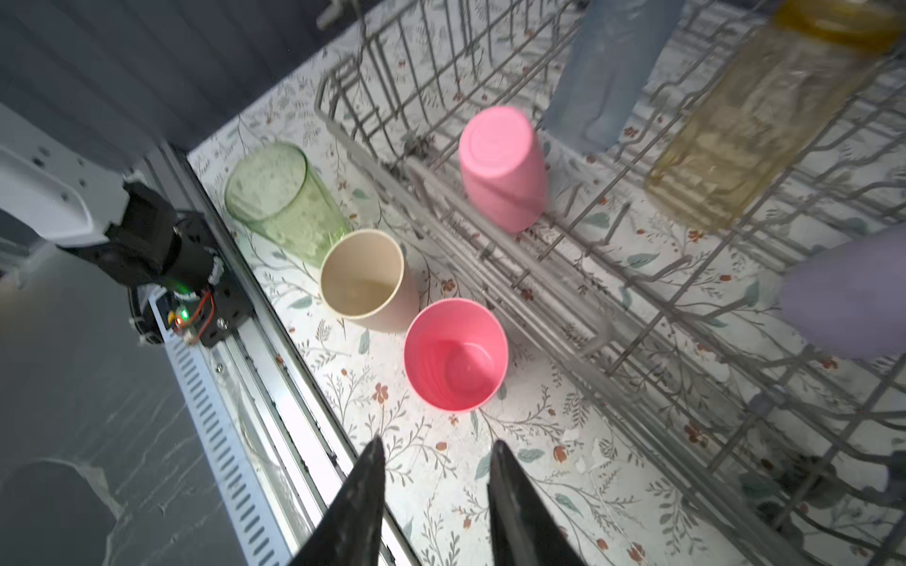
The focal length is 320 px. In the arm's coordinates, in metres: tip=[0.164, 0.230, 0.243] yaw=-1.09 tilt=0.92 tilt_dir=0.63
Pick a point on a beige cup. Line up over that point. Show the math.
Beige cup: at (369, 291)
Spot straight below the gripper: (485, 444)
Error right in the picture ≈ -0.118 m
Error up in the picture ≈ 0.141 m
Picture right, in the arm's axes = (cos(yaw), sin(yaw)) = (cos(-1.09), sin(-1.09)) = (0.462, -0.887)
Picture up, in the arm's axes = (-sin(yaw), cos(yaw)) = (0.887, 0.462)
Move = error right * picture right + error up * picture up = -0.118 * (0.462, -0.887) + 0.141 * (0.887, 0.462) = (0.071, 0.170) m
Target = tip + move = (0.164, 0.230) + (0.071, 0.170) = (0.235, 0.400) m
Distance to move = sqrt(0.071^2 + 0.170^2) = 0.184 m
Lined up already (within 0.02 m)? 0.184 >= 0.02, so no
